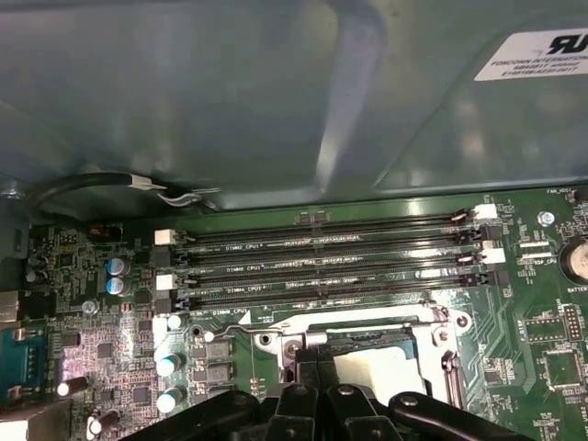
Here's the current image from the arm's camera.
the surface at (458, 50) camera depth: 7.5 centimeters
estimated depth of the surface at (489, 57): 7.8 centimeters
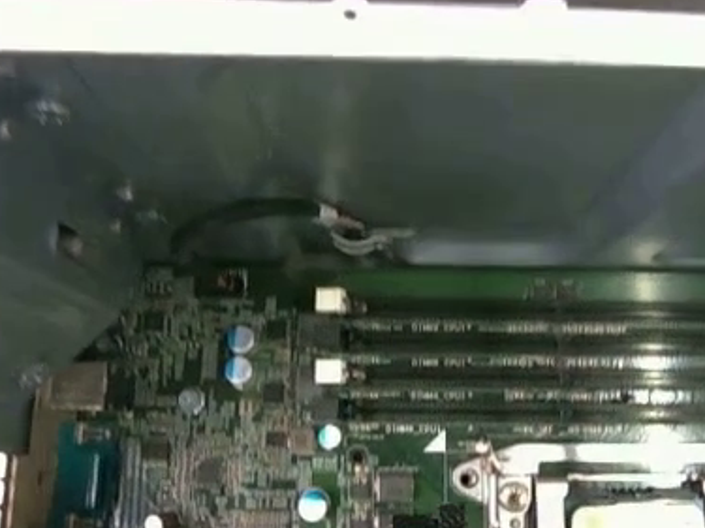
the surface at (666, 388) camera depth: 22.1 centimeters
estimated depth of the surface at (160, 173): 16.0 centimeters
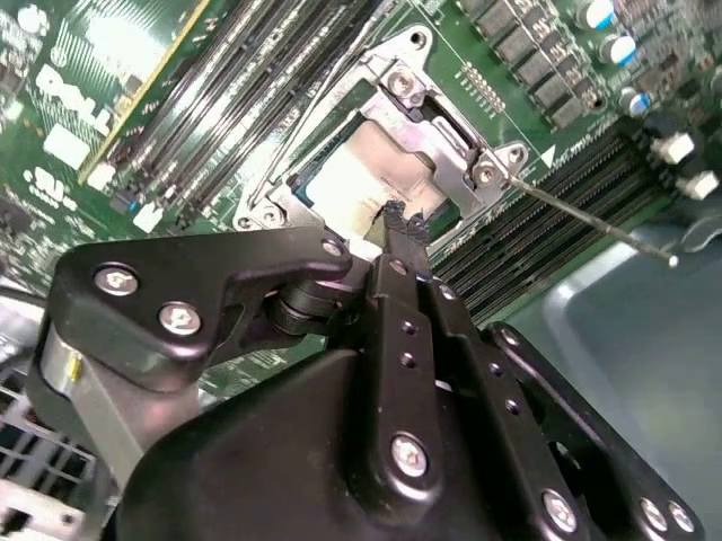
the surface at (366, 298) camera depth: 10.8 centimeters
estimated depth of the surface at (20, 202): 17.7 centimeters
